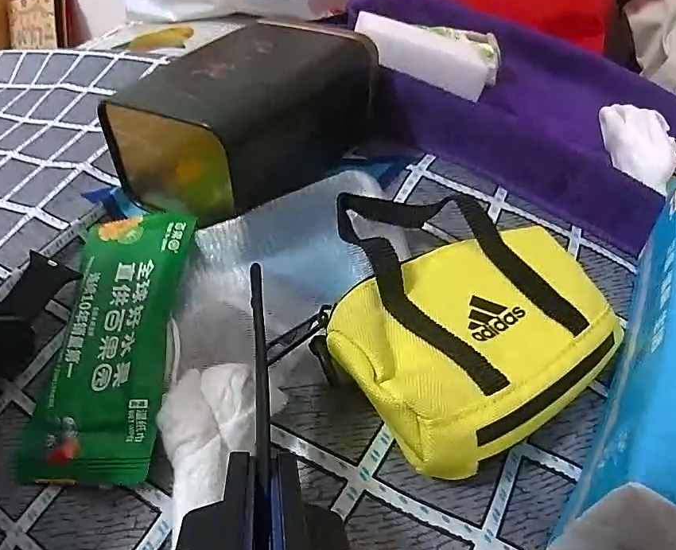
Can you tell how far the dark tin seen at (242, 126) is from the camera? 17.6 cm.
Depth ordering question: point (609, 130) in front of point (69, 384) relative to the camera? No.
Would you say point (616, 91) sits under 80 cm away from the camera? Yes.
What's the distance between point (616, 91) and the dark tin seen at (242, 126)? 32.5 cm.
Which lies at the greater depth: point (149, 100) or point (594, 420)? Point (149, 100).
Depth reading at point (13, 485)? 12.7 cm.
